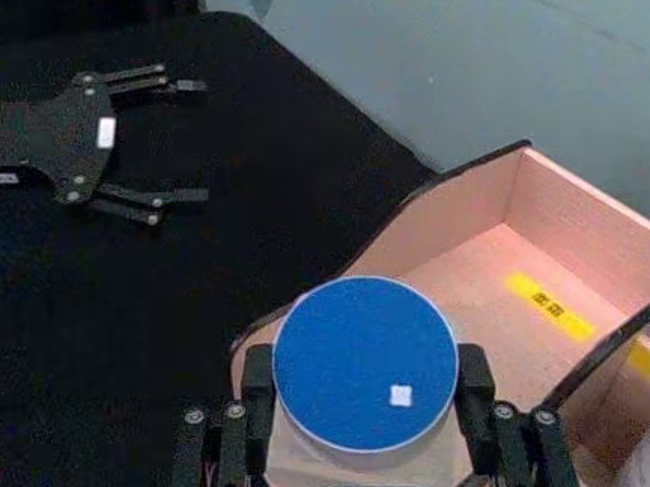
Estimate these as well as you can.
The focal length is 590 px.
[request] How wide does the hand have to open to take the blue lid at pixel (366, 352)?
[reply] approximately 4.5 cm
[request] Estimate depth: the blue lid at pixel (366, 352).
[reply] approximately 14.8 cm
